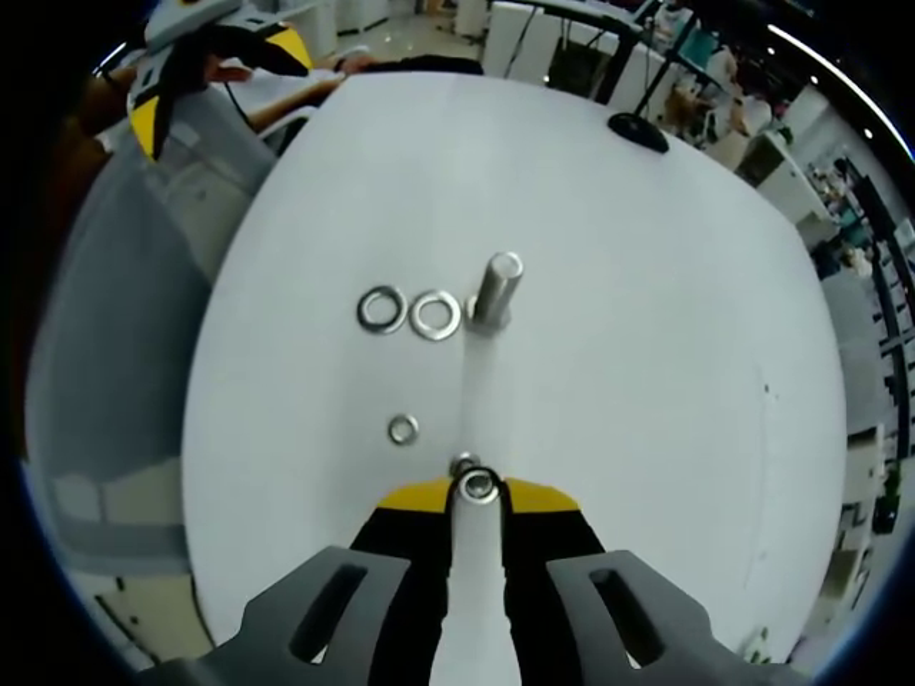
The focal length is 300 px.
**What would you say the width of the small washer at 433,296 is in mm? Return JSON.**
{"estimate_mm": 35}

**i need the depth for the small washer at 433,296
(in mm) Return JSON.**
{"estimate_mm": 208}

